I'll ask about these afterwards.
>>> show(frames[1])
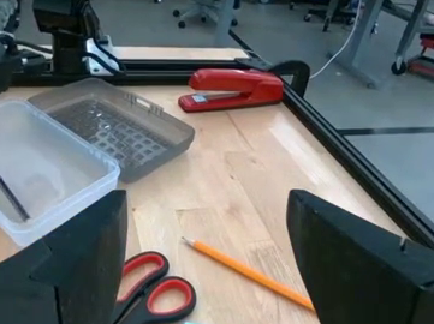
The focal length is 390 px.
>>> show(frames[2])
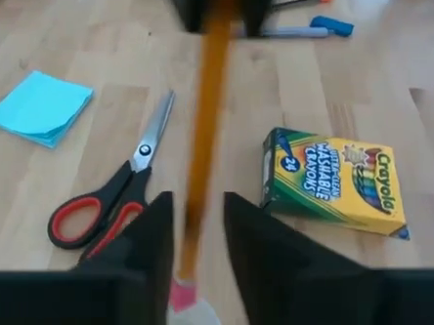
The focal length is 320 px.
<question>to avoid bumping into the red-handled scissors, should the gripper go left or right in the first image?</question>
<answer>Right.</answer>
